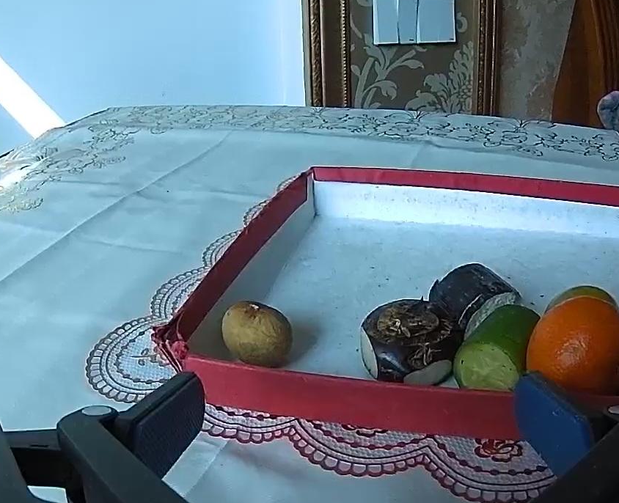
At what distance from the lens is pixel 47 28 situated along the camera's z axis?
2.514 ft

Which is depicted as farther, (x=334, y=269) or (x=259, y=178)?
(x=259, y=178)

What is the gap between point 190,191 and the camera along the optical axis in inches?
17.12

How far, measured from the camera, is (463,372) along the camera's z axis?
8.01 inches

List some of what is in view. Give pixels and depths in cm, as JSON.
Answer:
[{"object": "red tray", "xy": [368, 405], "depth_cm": 18.9}, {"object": "bench", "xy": [0, 273], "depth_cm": 32.8}]

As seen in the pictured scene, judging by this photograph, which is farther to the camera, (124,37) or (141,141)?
(124,37)

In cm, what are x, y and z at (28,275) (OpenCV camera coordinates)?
(-18.3, 1.6, 32.5)

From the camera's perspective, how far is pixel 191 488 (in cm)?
18.0

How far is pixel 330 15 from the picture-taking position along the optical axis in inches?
33.77

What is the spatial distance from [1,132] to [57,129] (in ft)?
0.727

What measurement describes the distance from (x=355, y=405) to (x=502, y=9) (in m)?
1.076

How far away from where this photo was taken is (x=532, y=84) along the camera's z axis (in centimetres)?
115.0

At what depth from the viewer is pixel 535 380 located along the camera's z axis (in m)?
0.117

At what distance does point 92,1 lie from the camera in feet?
2.541

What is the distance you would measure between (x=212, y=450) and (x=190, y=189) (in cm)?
28.0

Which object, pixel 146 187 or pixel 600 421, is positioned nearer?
pixel 600 421

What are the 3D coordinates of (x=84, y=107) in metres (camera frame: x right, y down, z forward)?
(-0.381, -0.238, 0.847)

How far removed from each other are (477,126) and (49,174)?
458 millimetres
